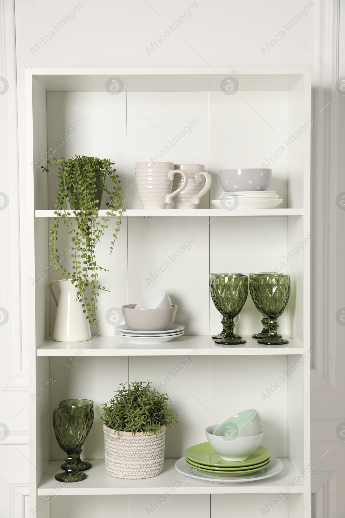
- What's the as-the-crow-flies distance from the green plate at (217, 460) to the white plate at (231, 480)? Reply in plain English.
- The green plate at (217, 460) and the white plate at (231, 480) sit about 7 centimeters from each other.
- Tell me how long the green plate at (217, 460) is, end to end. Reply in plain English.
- Judging from the image, the green plate at (217, 460) is about 20 centimeters long.
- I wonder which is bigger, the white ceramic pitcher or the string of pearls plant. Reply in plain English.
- If the white ceramic pitcher and the string of pearls plant were placed side by side, the bigger would be the string of pearls plant.
